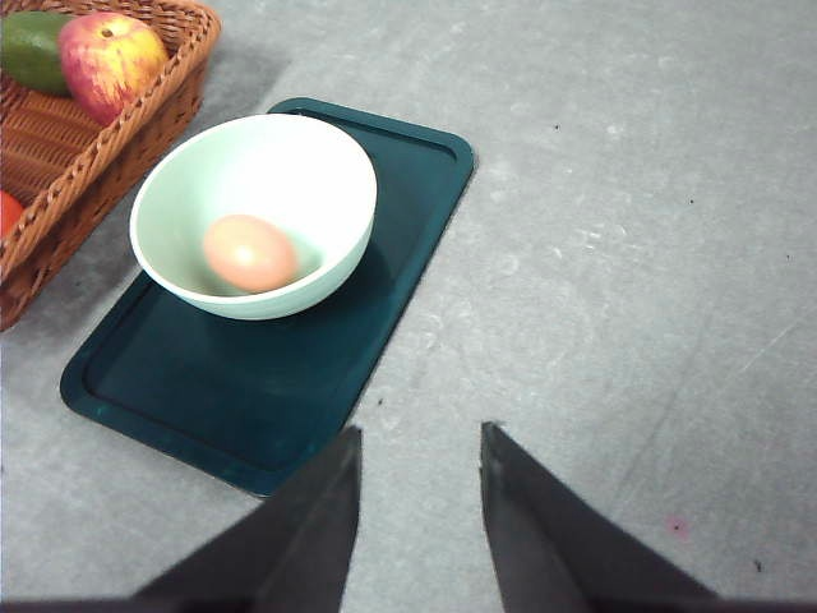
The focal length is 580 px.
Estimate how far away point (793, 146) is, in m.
0.395
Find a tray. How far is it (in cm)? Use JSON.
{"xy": [321, 370], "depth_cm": 32.5}
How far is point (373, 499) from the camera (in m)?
0.291
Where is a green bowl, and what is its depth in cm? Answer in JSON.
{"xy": [262, 192], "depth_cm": 36.4}
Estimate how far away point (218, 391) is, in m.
0.324
